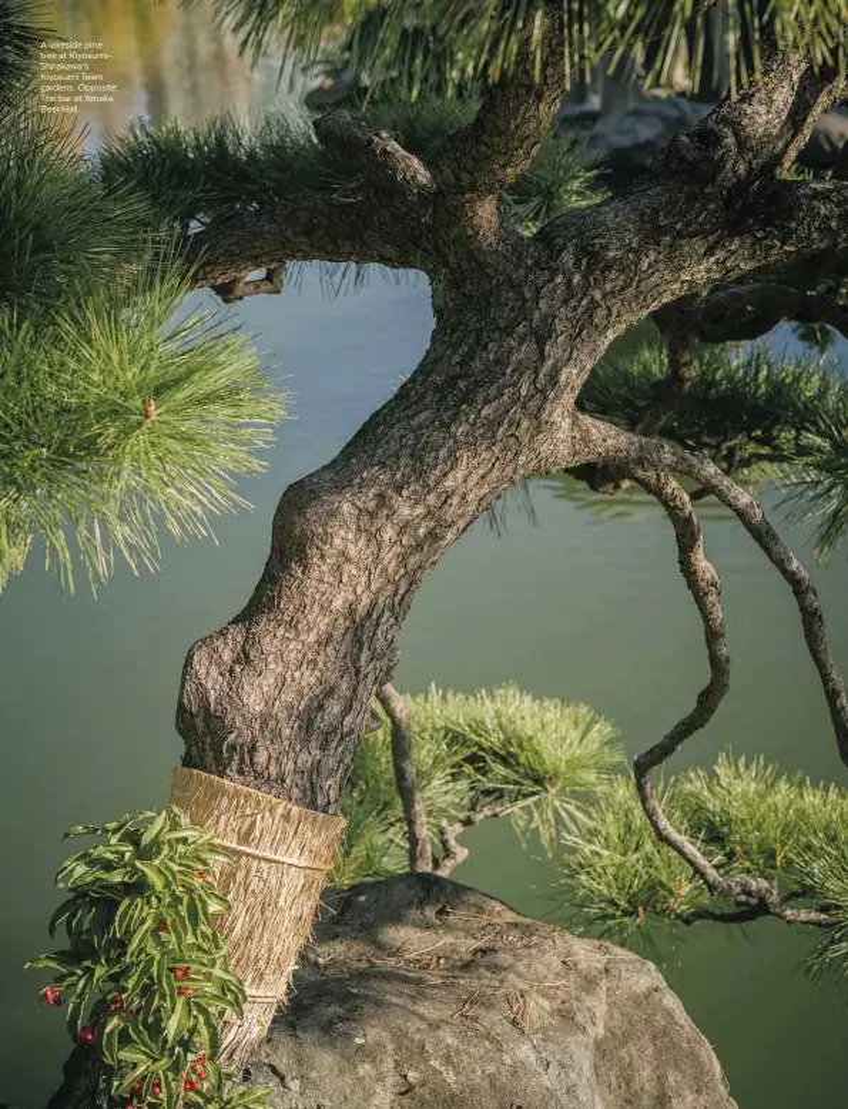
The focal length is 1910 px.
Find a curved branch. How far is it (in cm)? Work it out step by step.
Location: (706, 702)
Edges: (667, 475), (723, 894)
Span in the image = √((723 − 667)² + (894 − 475)²) = 423 px
True span ≈ 78.5 cm
Depth = focal length × true span / span in the image = 1910 × 78.5 / 423 = 354.5 cm
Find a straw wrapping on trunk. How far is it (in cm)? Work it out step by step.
Location: (261, 890)
Edges: (244, 1061), (255, 790)
Span in the image = √((255 − 244)² + (1061 − 790)²) = 271 px
True span ≈ 40.1 cm
Depth = focal length × true span / span in the image = 1910 × 40.1 / 271 = 282.6 cm
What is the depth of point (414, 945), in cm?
344.9
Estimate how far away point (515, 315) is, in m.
3.01
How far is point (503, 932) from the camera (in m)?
3.47
